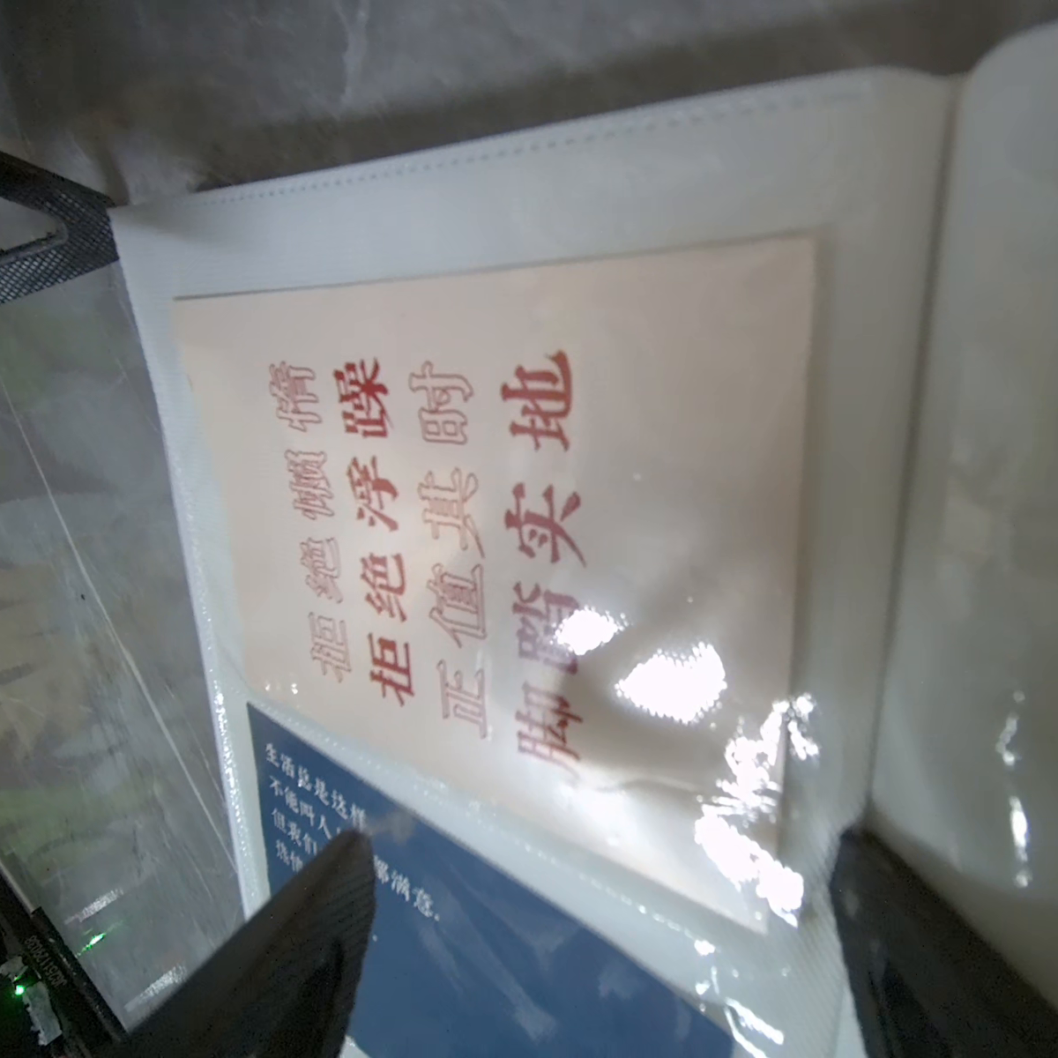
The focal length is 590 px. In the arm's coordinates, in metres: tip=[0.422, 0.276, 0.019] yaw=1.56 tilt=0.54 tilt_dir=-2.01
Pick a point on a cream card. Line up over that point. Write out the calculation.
Cream card: at (511, 453)
Going straight down, the gripper lands at: (623, 842)
Error right in the image ≈ -0.020 m
Error up in the image ≈ 0.061 m
Image right, in the arm's axes = (cos(yaw), sin(yaw)) = (cos(1.56), sin(1.56)) = (0.011, 1.000)
Image up, in the arm's axes = (-sin(yaw), cos(yaw)) = (-1.000, 0.011)
Move = error right × image right + error up × image up = -0.020 × (0.011, 1.000) + 0.061 × (-1.000, 0.011) = (-0.061, -0.019) m
Goal = tip + move = (0.422, 0.276) + (-0.061, -0.019) = (0.361, 0.257) m
Distance to move = √((-0.061)² + (-0.019)²) = 0.064 m
Already lined up (within 0.02 m)? 0.064 ≥ 0.02, so no
